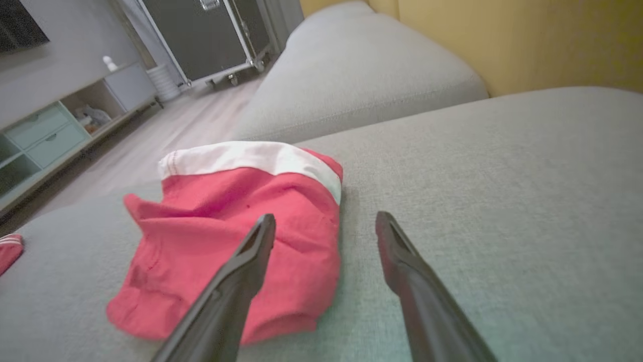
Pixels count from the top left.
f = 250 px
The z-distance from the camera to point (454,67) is 48.7 centimeters.
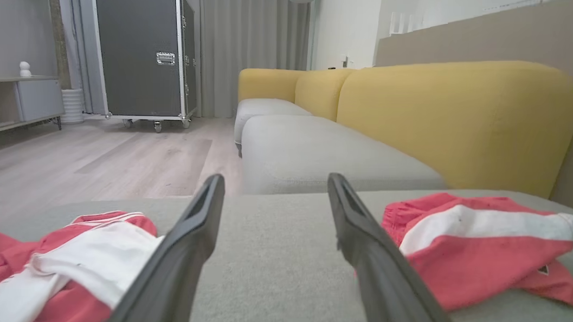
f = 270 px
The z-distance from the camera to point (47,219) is 38.0 centimeters.
